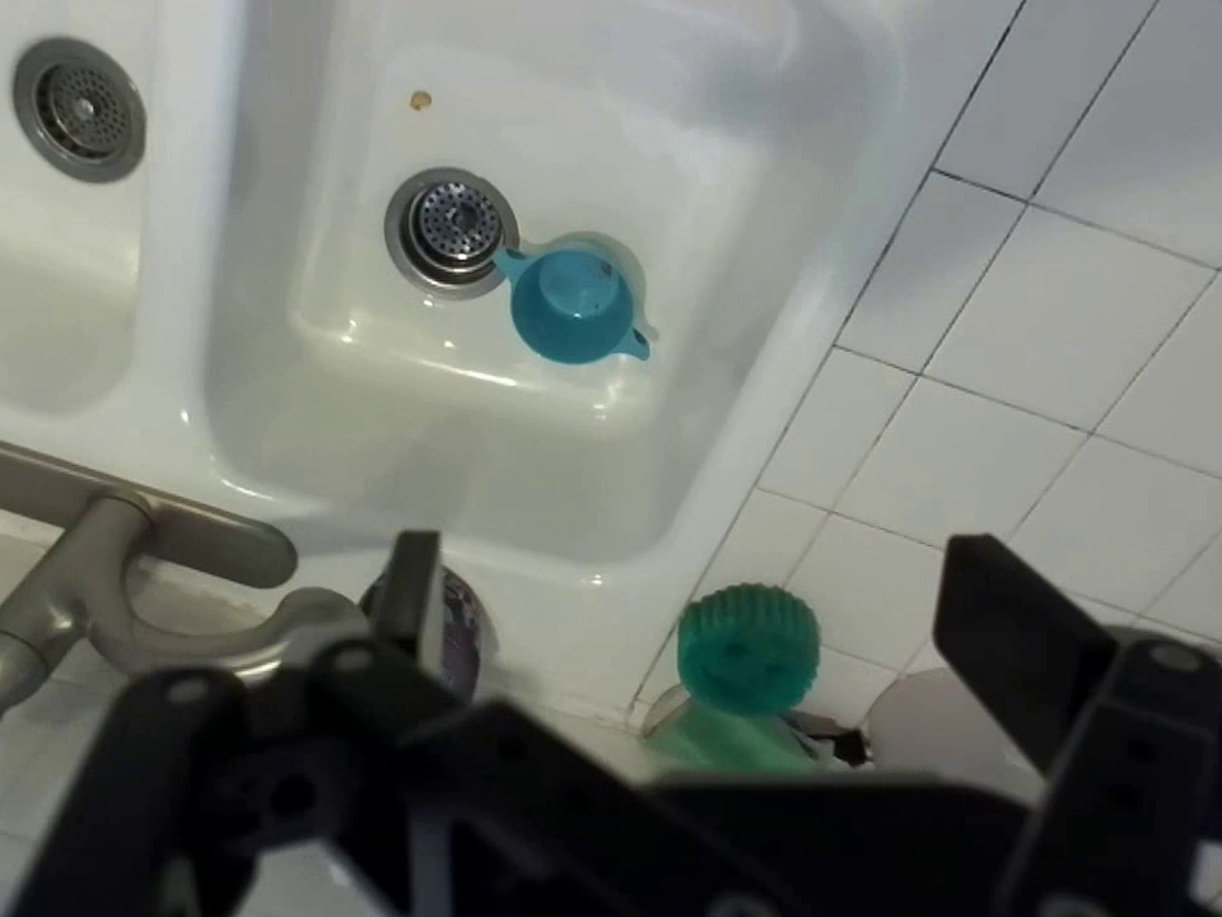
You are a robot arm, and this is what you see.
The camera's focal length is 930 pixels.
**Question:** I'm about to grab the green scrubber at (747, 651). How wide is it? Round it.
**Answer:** 10 cm.

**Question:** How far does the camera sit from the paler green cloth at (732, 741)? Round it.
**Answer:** 71 cm.

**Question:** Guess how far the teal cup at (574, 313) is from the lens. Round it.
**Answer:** 76 cm.

